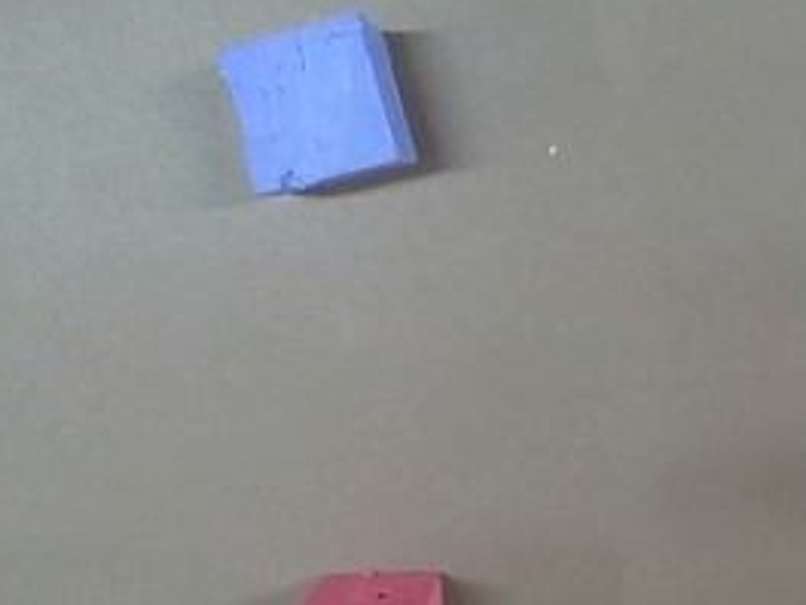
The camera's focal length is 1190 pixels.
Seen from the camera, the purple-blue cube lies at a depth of 47.0cm.
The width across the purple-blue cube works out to 6.2cm.
